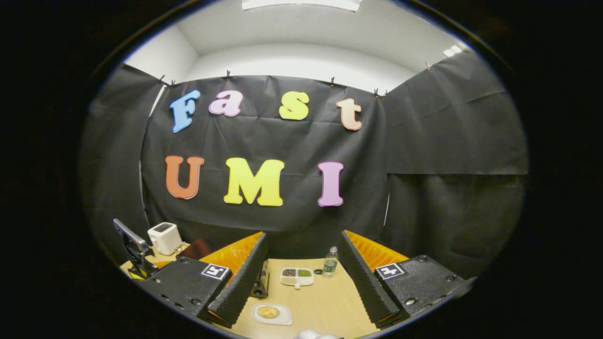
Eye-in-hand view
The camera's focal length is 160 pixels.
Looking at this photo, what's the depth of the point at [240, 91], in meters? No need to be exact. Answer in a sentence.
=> The camera is separated from the point at [240, 91] by 0.85 m.
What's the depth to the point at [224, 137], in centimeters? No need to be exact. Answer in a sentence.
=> The point at [224, 137] is at a depth of 81 cm.
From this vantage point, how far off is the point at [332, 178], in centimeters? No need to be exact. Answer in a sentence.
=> In camera coordinates, the point at [332, 178] has a depth of 90 cm.
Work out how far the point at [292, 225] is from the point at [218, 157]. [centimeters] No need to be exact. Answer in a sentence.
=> The Euclidean distance from the point at [292, 225] to the point at [218, 157] measures 63 cm.
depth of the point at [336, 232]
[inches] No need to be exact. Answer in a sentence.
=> The point at [336, 232] is at a depth of 35 in.
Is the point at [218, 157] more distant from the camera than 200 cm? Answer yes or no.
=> no
